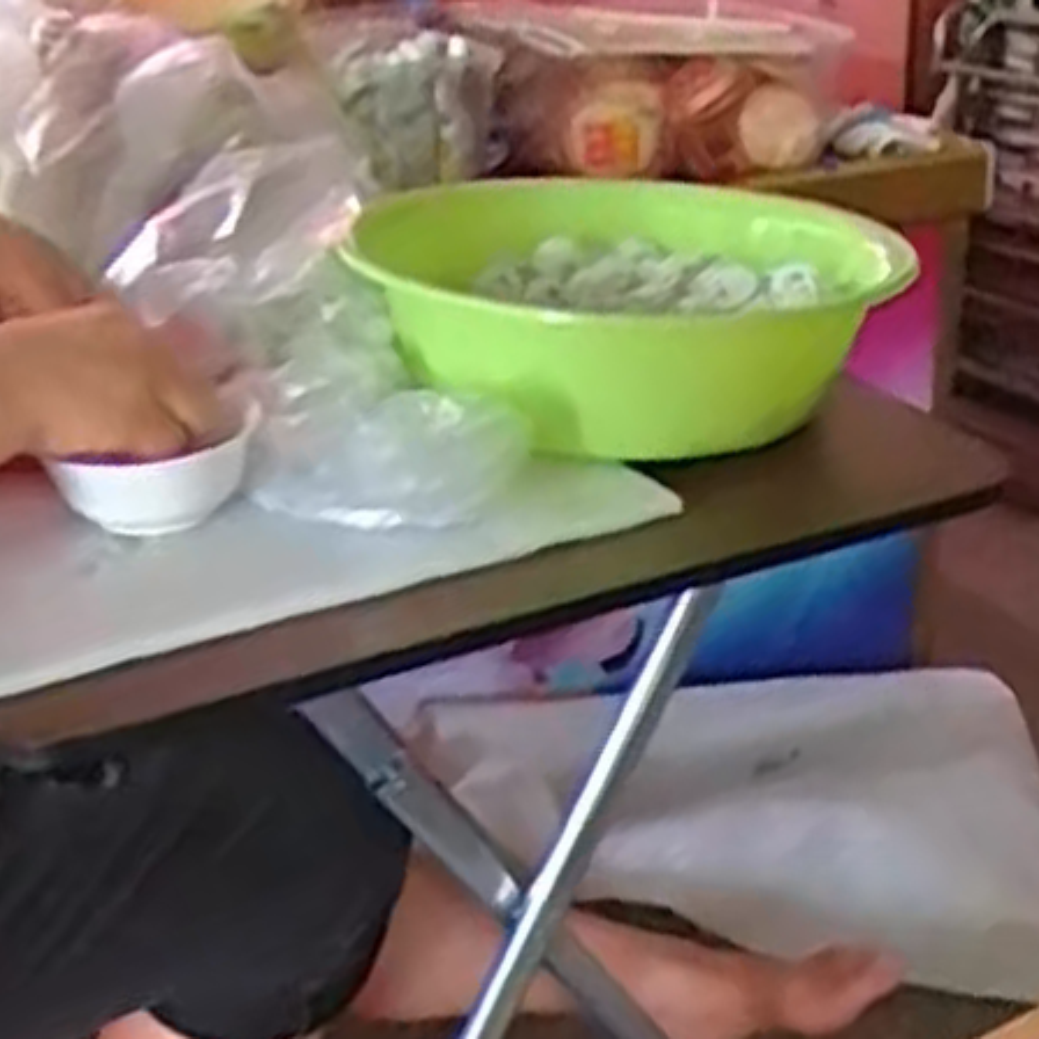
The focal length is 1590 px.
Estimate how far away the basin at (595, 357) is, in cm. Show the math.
Opposite edges: (339, 253), (918, 275)
Actual span ≈ 35.4 cm
Span in pixels = sqrt((918 - 339)^2 + (275 - 253)^2) = 579 px
Depth = focal length * actual span / span in pixels = 1590 * 35.4 / 579 = 97.2 cm
